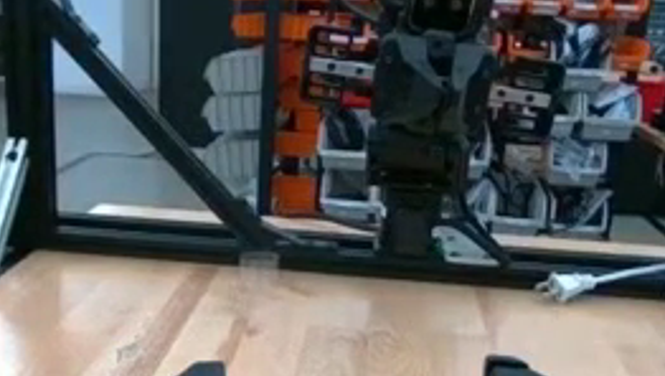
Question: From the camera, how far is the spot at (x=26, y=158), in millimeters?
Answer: Estimated at 748 millimeters.

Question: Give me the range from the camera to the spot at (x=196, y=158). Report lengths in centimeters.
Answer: That's 75.9 centimeters.

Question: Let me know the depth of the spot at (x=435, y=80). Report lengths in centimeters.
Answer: It's roughly 54.3 centimeters from the lens.

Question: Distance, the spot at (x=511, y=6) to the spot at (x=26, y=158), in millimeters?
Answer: approx 1775 millimeters

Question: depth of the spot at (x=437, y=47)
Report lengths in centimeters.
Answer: 59.4 centimeters.

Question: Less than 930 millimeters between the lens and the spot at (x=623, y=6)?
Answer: nope

